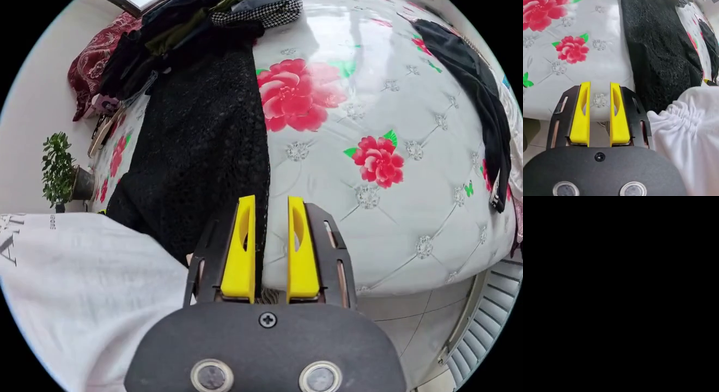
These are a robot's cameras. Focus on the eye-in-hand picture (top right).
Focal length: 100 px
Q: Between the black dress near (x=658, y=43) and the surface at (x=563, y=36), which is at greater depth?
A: black dress near (x=658, y=43)
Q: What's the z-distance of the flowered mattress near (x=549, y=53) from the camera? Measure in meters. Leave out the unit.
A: 0.159
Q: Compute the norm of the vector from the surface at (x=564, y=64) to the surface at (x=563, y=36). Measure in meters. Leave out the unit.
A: 0.076
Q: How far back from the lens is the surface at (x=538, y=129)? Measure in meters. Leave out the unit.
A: 0.731
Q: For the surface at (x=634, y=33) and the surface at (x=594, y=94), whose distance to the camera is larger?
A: surface at (x=634, y=33)
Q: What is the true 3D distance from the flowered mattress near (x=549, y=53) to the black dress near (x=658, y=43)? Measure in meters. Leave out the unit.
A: 0.338
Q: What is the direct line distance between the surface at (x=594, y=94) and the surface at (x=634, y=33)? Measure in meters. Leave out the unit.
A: 0.219
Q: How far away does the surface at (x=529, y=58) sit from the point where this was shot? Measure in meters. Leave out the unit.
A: 0.136
